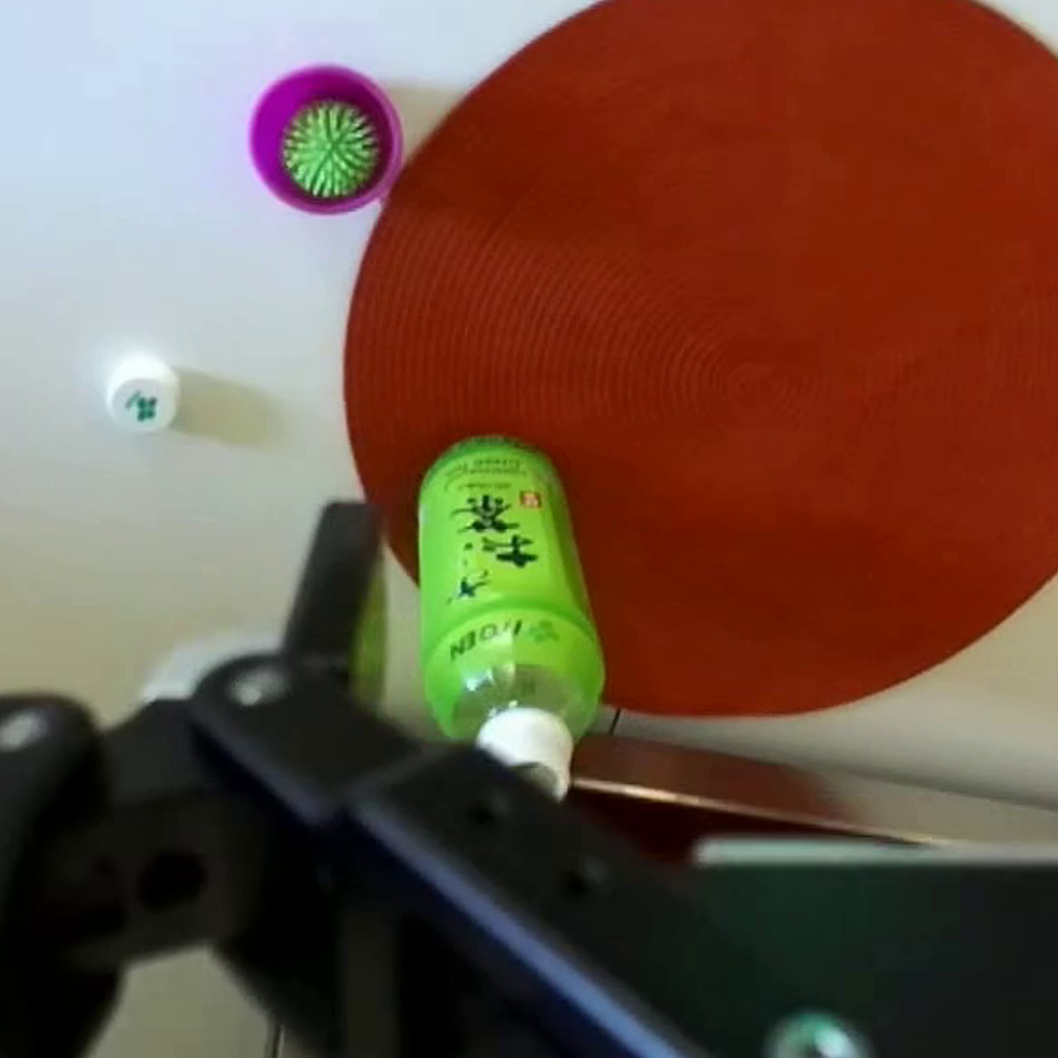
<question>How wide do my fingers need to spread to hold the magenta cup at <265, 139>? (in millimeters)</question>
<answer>Approx. 60 mm</answer>
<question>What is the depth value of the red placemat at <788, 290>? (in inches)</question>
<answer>Approx. 23 in</answer>
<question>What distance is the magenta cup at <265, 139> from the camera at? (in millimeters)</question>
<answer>Approx. 523 mm</answer>
